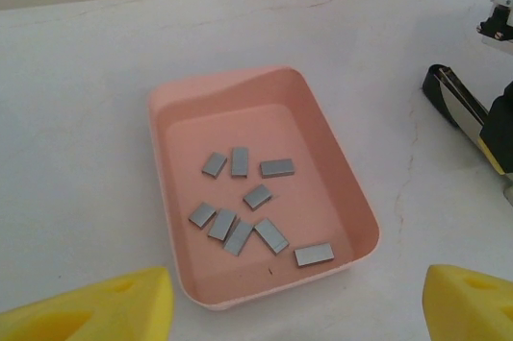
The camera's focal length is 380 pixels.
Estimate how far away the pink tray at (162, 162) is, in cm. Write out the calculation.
True span ~ 17.8 cm
Edge pixels: (221, 73), (290, 287)
Apparent span = sqrt((290 - 221)**2 + (287 - 73)**2) = 225 px
Depth = focal length * true span / apparent span = 380 * 17.8 / 225 = 30.1 cm
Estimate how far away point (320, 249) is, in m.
0.273
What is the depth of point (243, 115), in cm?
34.5
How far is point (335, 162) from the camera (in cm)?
29.3
